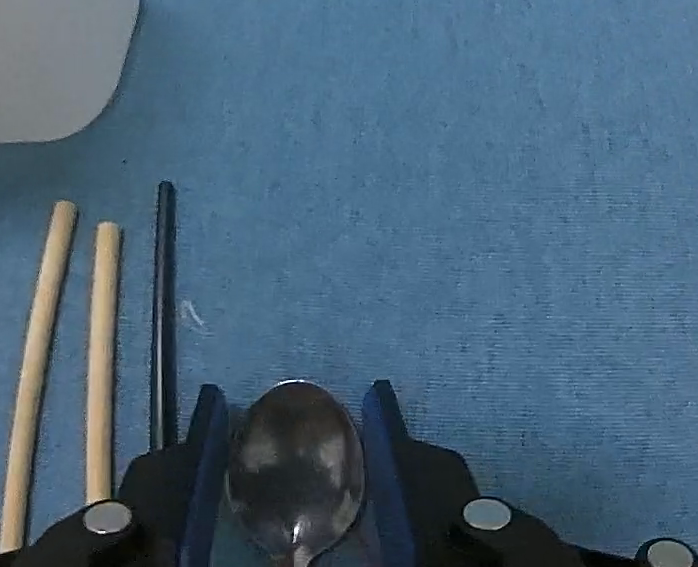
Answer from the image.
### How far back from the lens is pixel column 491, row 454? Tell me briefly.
Somewhere near 0.124m.

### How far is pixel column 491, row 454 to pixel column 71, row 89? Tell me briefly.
Estimated: 0.133m.

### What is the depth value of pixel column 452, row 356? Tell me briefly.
It's about 0.130m away.

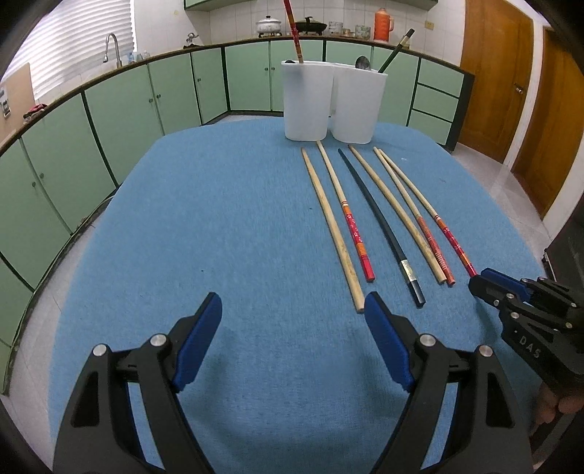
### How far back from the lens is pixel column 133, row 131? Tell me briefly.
Somewhere near 1.019m.

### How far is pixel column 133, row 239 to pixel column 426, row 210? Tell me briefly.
Estimated: 0.316m.

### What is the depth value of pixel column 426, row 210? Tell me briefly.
It's about 0.217m away.

